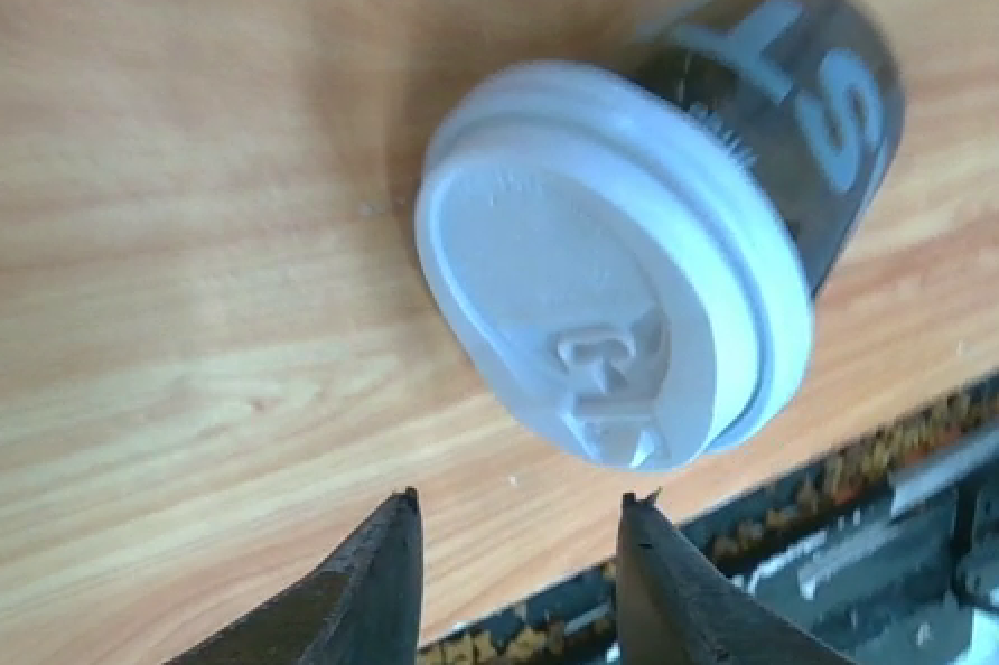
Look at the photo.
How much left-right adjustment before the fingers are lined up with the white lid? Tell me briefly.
0.015 m right to line up with the white lid.
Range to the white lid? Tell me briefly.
Depth: 0.171 m.
